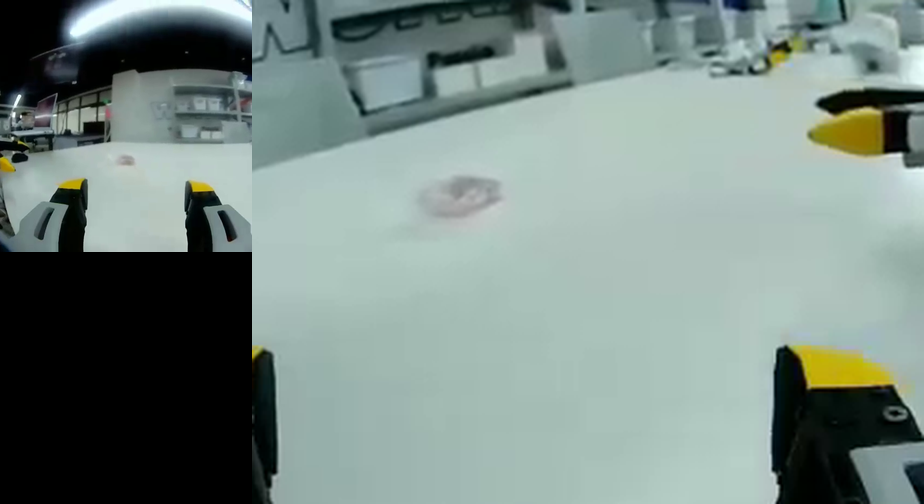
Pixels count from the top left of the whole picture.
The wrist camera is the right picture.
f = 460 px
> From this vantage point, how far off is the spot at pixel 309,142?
Approx. 1260mm.
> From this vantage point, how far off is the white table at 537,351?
Approx. 252mm.
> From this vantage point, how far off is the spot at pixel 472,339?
Approx. 266mm.
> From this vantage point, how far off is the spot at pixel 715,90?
Approx. 1010mm.
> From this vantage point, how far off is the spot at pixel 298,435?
Approx. 188mm.
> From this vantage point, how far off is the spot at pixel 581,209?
Approx. 441mm.
